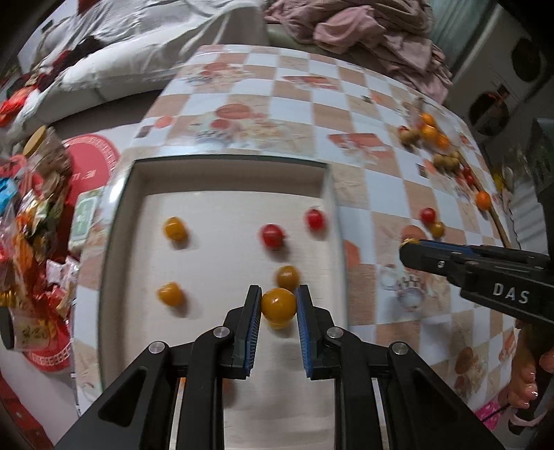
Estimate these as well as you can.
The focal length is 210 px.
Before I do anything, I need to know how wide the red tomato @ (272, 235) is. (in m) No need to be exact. 0.02 m
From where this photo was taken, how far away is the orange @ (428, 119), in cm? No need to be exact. 30 cm
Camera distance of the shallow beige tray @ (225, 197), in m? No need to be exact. 0.21 m
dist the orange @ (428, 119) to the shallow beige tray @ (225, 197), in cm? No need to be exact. 41 cm
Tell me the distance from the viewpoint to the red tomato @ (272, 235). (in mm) 183 mm
